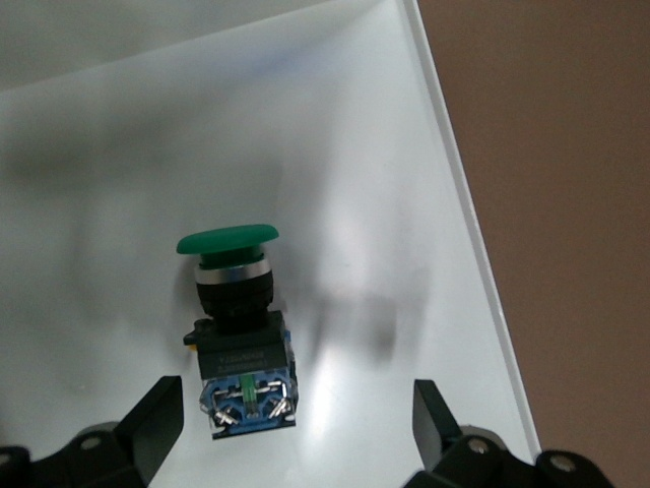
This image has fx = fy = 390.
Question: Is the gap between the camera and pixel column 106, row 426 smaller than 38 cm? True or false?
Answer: True

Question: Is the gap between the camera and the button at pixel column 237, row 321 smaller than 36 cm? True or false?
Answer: True

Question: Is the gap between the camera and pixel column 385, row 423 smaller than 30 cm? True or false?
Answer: True

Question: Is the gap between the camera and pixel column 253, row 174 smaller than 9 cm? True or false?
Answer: False

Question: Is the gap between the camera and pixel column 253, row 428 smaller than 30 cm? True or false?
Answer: True

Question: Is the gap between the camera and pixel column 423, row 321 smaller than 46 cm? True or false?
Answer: True

